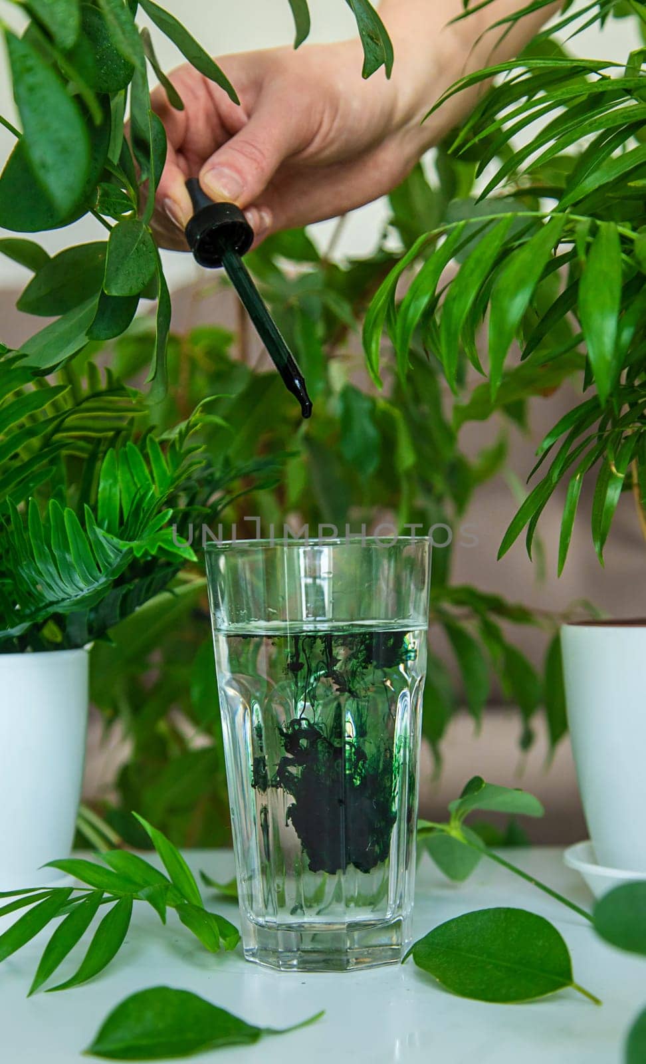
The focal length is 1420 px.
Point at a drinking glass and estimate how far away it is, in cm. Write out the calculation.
Position in the image: (321, 741)
Edge pixels: (318, 542), (327, 971)
Span in pixels = sqrt((327 - 318)^2 + (971 - 542)^2) = 429 px
True span ≈ 14.8 cm
Depth = focal length * true span / span in pixels = 1420 * 14.8 / 429 = 49.0 cm
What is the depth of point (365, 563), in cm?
48.9
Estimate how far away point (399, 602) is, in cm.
49.7
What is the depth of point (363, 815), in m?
0.491
